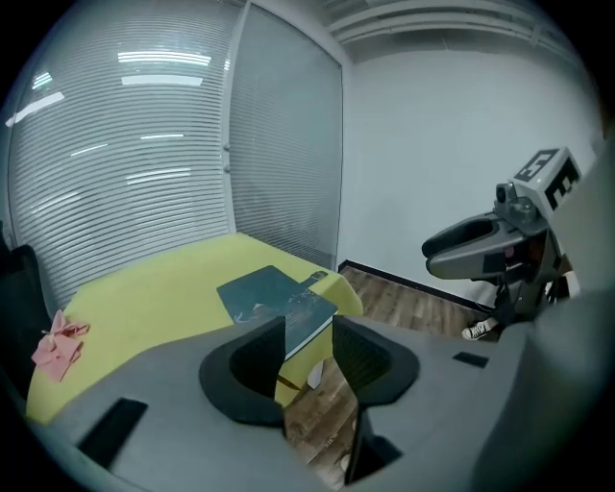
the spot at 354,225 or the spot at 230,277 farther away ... spot at 354,225
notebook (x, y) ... 275,300
